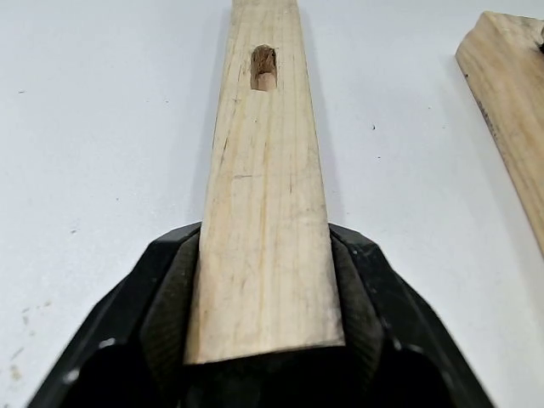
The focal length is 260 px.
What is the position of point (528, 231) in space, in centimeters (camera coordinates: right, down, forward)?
(11.7, 0.6, 11.7)

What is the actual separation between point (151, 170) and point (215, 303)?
3.20 inches

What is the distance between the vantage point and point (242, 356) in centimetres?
6.5

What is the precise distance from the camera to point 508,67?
0.147 meters

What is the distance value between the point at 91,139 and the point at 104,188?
0.108ft

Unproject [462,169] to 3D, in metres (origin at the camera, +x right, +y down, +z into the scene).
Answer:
(0.100, -0.025, 0.135)

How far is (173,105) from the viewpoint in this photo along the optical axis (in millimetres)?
146

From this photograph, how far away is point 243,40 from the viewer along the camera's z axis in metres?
0.139

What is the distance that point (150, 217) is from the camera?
11.1cm

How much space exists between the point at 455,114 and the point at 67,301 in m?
0.218

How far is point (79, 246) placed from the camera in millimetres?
103

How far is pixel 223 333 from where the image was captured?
0.221 feet

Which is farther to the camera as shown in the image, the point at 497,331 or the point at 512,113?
the point at 512,113

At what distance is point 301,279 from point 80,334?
0.054 meters

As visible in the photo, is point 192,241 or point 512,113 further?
point 512,113

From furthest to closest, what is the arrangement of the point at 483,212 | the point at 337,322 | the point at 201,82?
1. the point at 201,82
2. the point at 483,212
3. the point at 337,322

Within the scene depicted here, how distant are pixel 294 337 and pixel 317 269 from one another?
19 mm

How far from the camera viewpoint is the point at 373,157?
133mm

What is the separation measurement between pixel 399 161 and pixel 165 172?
0.387 ft

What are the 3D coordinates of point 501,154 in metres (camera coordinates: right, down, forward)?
(0.127, -0.035, 0.143)

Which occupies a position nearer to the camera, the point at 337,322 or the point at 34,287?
the point at 337,322

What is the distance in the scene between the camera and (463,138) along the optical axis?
14.8 cm

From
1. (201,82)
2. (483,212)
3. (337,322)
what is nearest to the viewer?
(337,322)
